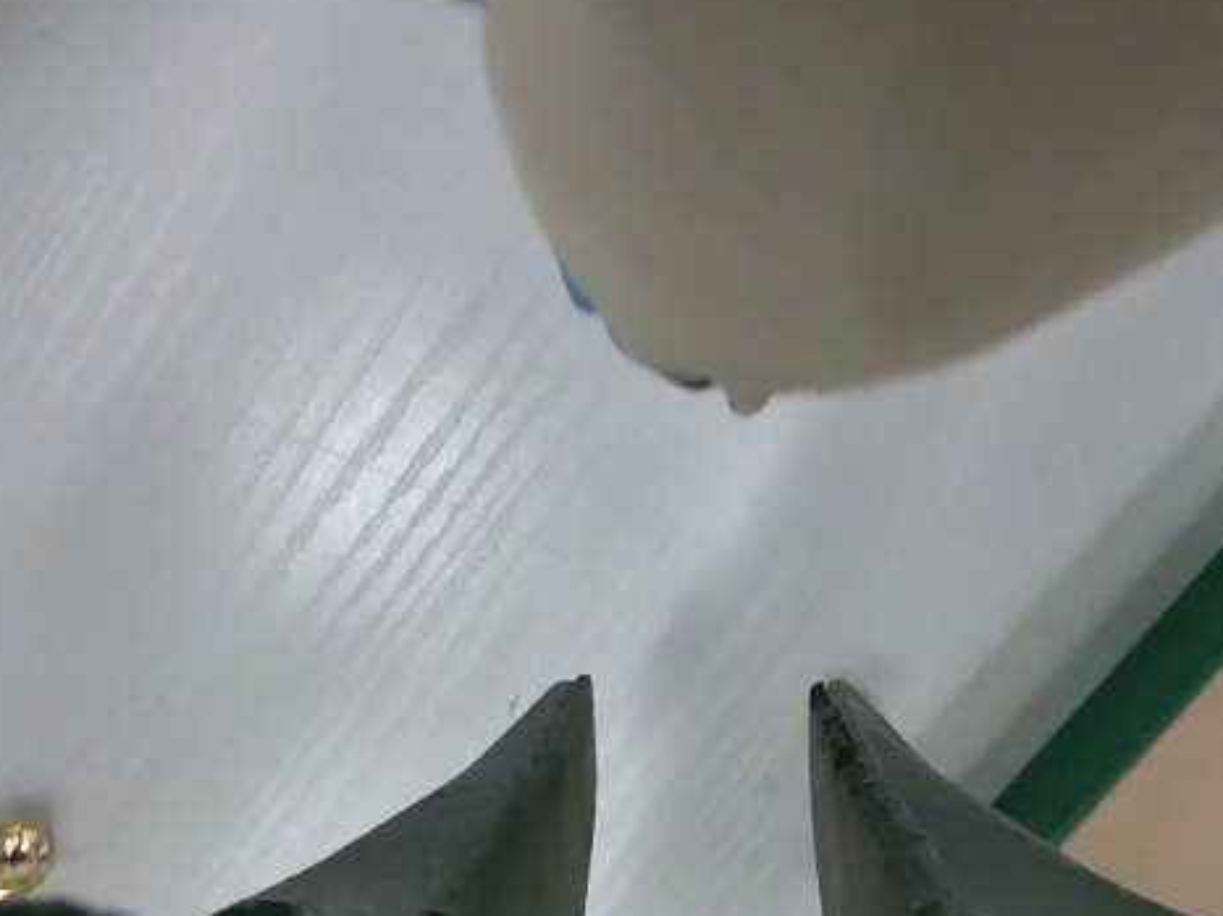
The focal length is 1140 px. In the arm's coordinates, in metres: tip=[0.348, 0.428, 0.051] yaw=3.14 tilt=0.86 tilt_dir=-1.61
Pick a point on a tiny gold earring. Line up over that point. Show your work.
Tiny gold earring: pixel (17, 843)
Where the gripper would land: (691, 670)
Gap right in the picture ≈ -0.109 m
Gap up in the picture ≈ -0.027 m
Picture right, in the arm's axes = (cos(yaw), sin(yaw)) = (cos(3.14), sin(3.14)) = (-1.000, 0.002)
Picture up, in the arm's axes = (-sin(yaw), cos(yaw)) = (-0.002, -1.000)
Move = gap right × picture right + gap up × picture up = -0.109 × (-1.000, 0.002) + (-0.027) × (-0.002, -1.000) = (0.109, 0.027) m
Goal = tip + move = (0.348, 0.428) + (0.109, 0.027) = (0.457, 0.455) m
Distance to move = √(0.109² + 0.027²) = 0.112 m
Lined up already (within 0.02 m)? 0.112 ≥ 0.02, so no
